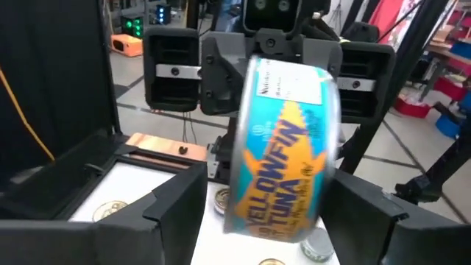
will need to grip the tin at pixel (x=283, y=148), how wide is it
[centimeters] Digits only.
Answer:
3.4
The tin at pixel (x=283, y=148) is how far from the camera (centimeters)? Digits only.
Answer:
7.6
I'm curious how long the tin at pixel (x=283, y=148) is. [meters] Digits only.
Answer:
0.068
